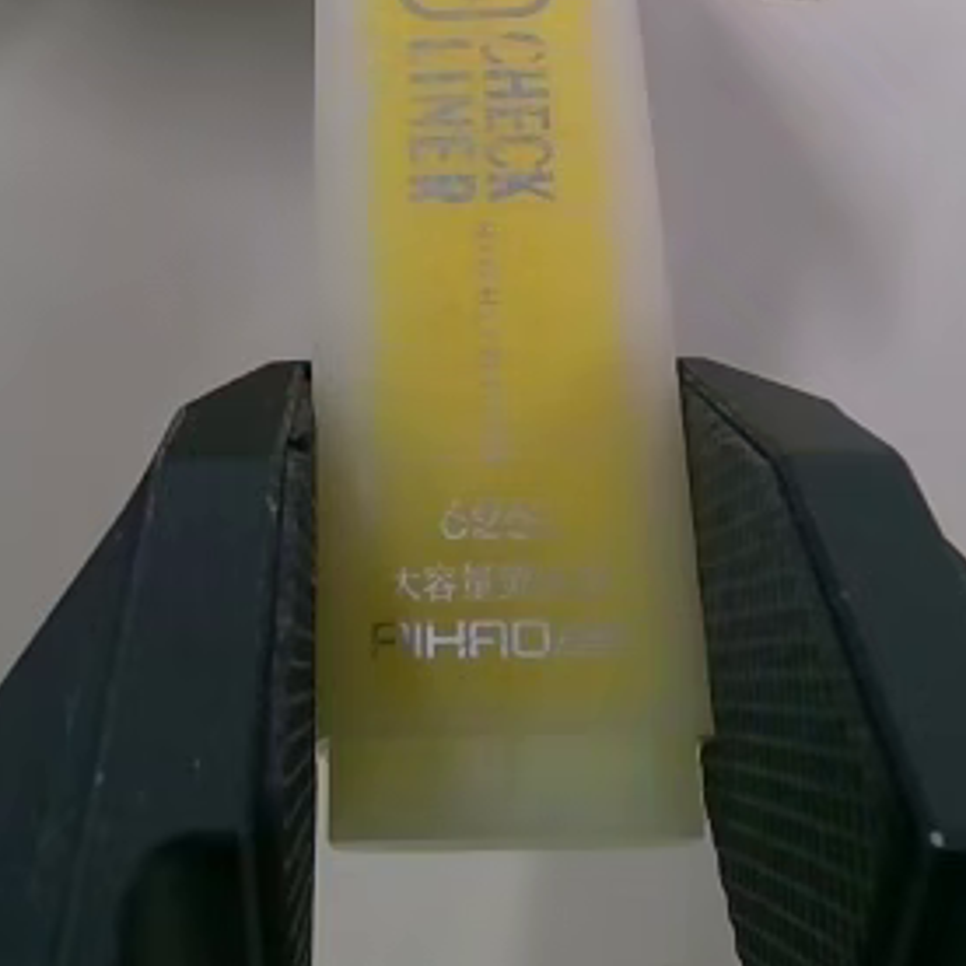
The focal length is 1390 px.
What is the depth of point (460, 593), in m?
0.09
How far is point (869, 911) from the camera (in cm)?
6.0
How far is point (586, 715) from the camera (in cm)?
8.2
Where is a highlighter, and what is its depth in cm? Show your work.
Location: (491, 148)
Endpoints: (319, 193), (655, 182)
Apparent size = sqrt((655 - 319)**2 + (193 - 182)**2) = 336 px
Physical size ~ 2.4 cm
Distance = focal length * physical size / apparent size = 1390 * 2.4 / 336 = 9.9 cm
